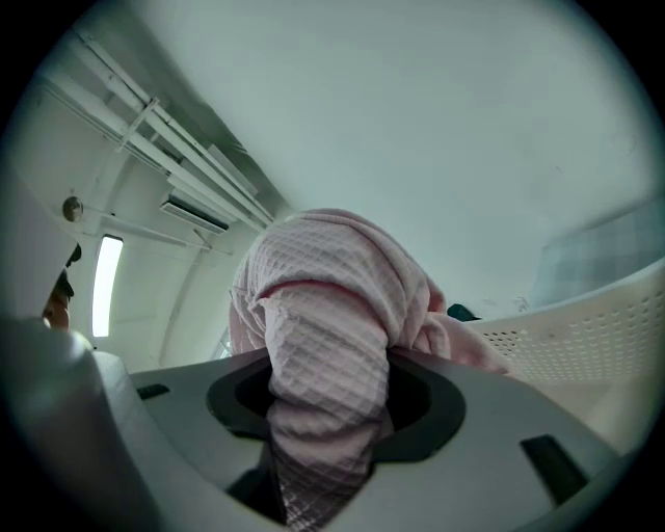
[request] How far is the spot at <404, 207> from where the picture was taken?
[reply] 65.7 centimetres
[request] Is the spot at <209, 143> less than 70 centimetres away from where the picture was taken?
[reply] No
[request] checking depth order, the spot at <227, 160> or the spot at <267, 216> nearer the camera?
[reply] The spot at <227, 160>
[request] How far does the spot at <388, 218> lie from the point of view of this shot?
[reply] 83.6 centimetres
